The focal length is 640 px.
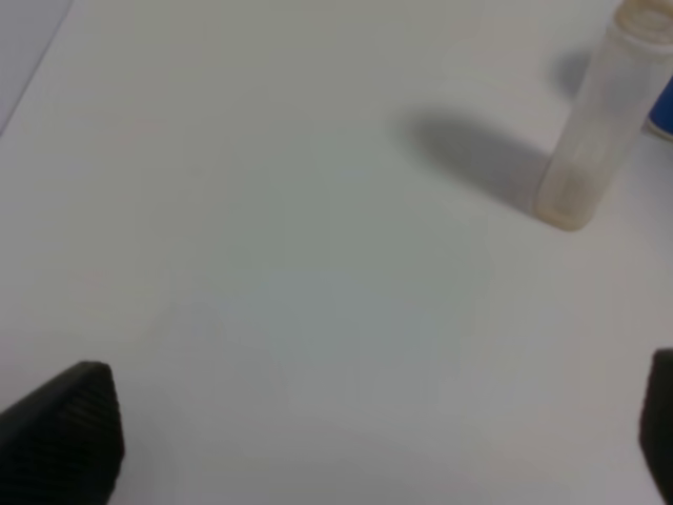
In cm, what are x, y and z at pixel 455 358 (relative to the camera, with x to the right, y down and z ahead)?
(6.6, 5.9, 37.2)

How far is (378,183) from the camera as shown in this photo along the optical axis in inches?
17.98

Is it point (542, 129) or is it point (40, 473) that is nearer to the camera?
point (40, 473)

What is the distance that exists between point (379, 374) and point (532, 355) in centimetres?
9.2

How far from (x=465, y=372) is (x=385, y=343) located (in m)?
0.05

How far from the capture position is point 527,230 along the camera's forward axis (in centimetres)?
43.7

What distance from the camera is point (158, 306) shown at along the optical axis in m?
0.38

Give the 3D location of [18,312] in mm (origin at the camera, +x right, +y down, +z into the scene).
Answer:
(-188, 33, 374)

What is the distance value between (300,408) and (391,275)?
10.7 centimetres

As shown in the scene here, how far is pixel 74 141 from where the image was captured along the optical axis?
1.530 ft

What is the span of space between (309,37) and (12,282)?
1.045 ft

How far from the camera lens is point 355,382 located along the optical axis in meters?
0.36

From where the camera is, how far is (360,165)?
0.47m

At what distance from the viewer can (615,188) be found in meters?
0.47

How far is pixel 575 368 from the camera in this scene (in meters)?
0.37

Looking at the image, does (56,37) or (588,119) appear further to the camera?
(56,37)

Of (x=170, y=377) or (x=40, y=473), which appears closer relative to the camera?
(x=40, y=473)

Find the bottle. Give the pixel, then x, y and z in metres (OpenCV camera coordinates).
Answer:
(593, 137), at (0.149, -0.071, 0.382)
